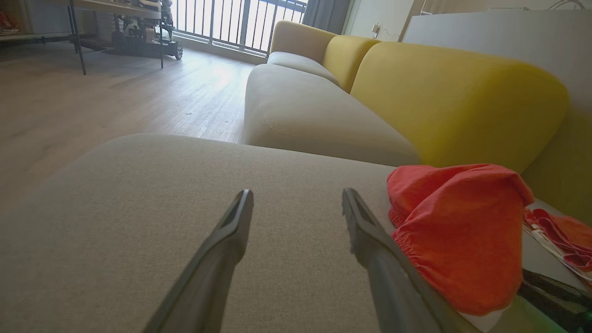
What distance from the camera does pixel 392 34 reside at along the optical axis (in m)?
1.78

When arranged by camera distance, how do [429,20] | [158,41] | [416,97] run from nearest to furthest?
[416,97] → [429,20] → [158,41]

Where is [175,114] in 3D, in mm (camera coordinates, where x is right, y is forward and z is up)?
(-660, 1260, 257)

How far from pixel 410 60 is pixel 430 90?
0.25m

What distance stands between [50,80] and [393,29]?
233.6cm

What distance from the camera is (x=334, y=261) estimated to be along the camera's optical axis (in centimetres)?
23.0

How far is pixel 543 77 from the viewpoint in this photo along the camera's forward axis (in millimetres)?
596

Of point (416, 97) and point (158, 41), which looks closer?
point (416, 97)

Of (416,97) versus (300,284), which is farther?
(416,97)

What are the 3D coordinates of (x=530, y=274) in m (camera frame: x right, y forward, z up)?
(0.283, 0.256, -0.136)

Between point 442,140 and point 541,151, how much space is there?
0.32 meters

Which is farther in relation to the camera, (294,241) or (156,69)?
(156,69)

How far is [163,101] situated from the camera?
1371 mm

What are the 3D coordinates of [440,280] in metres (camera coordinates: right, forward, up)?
(0.133, 0.203, -0.109)

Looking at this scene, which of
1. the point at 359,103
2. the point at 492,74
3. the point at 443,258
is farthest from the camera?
the point at 359,103

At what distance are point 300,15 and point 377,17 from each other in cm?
144.1

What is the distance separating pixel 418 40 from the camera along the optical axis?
4.817ft

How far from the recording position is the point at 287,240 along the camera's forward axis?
23.8 centimetres

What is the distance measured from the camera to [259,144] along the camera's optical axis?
2.087 ft

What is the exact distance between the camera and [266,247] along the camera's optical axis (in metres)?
0.23

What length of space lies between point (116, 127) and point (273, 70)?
0.81 m

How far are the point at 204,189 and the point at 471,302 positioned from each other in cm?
29.5

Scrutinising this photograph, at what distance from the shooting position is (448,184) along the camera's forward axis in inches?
9.37
